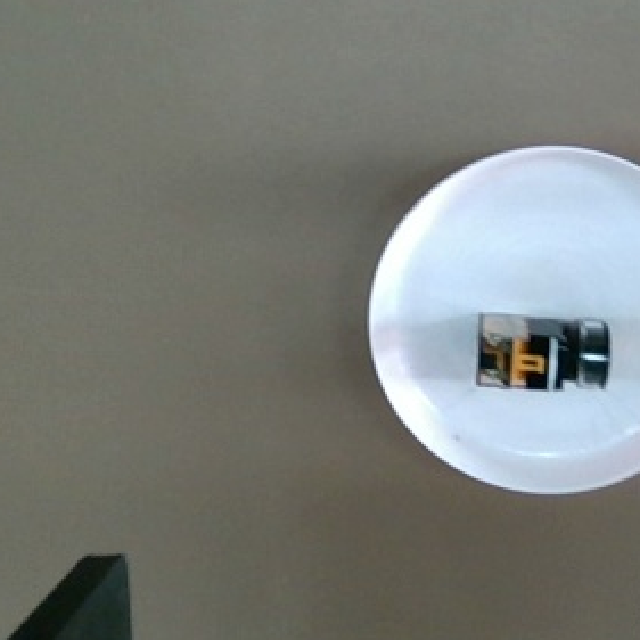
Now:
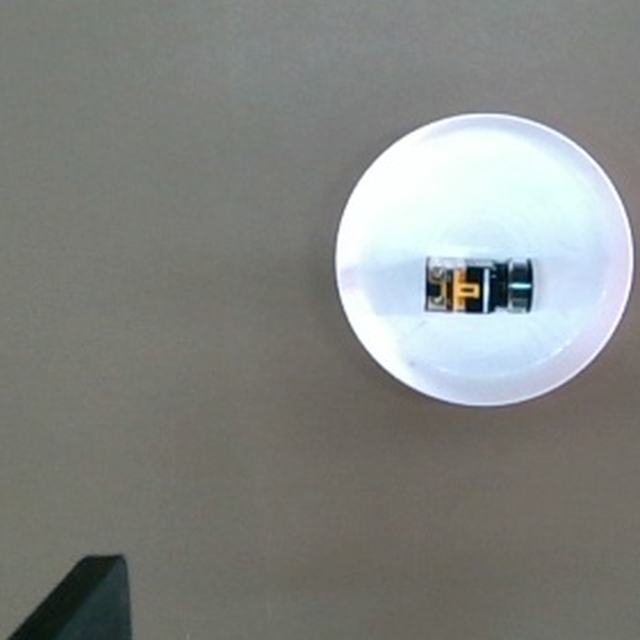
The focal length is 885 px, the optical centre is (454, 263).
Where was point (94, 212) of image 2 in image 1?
[81, 247]
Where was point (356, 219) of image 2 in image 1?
[395, 269]
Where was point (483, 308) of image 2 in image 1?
[548, 384]
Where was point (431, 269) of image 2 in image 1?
[486, 335]
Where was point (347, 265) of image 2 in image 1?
[382, 321]
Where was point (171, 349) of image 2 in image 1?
[172, 409]
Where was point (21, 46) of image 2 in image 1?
out of view
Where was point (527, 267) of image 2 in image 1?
[602, 334]
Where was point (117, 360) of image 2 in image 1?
[109, 419]
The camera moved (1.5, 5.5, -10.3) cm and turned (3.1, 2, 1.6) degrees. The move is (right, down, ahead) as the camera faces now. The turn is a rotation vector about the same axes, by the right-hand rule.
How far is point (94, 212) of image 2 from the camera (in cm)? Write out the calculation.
In image 1: (81, 247)
Lens distortion: small
With the camera's turn undone = (81, 247) rotated by (-3.1, -2, -1.6) degrees = (44, 306)
Disparity in y = 306 - 212 = 94 px
Pixels from centre = 306 - 263 = 43 px
Depth = (focal length * move down - pixels from centre * move ahead) / disparity = (885 * 5.5 - 43 * (-10.3)) / 94 = (4867.5 - (-442.9)) / 94 = 5310.4 / 94 = 56.5 cm
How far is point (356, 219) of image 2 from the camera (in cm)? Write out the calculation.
In image 1: (395, 269)
Lens distortion: small
With the camera's turn undone = (395, 269) rotated by (-3.1, -2, -1.6) degrees = (365, 319)
Disparity in y = 319 - 219 = 100 px
Pixels from centre = 319 - 263 = 56 px
Depth = (focal length * move down - pixels from centre * move ahead) / disparity = (885 * 5.5 - 56 * (-10.3)) / 100 = (4867.5 - (-576.8)) / 100 = 5444.3 / 100 = 54.4 cm
